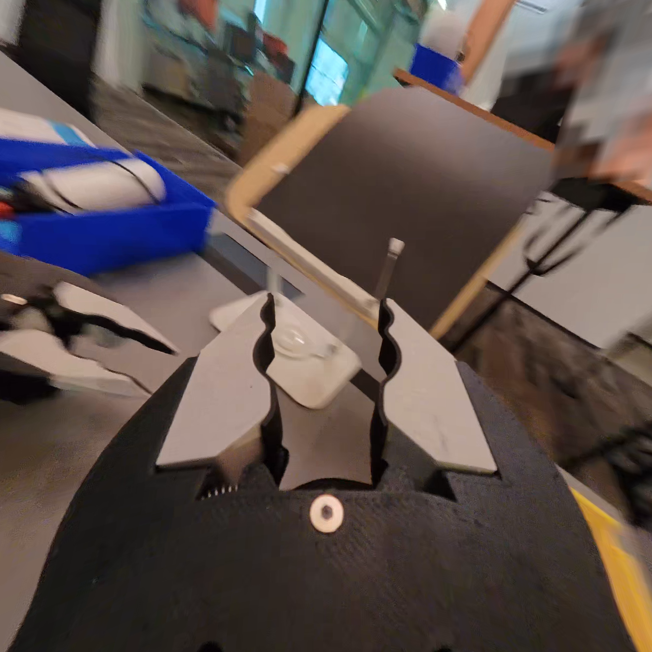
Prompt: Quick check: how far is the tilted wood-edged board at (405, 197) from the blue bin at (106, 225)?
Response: Just about 39.8 centimeters.

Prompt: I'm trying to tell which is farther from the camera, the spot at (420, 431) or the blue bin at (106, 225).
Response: That's the blue bin at (106, 225).

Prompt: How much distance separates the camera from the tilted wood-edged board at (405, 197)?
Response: Estimated at 34.9 centimeters.

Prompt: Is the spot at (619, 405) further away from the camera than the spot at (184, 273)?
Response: yes

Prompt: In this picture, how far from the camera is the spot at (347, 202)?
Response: Maybe 35.5 centimeters.

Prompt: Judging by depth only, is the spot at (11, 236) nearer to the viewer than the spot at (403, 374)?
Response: no

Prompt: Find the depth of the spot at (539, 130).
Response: The depth is 121.7 centimeters.

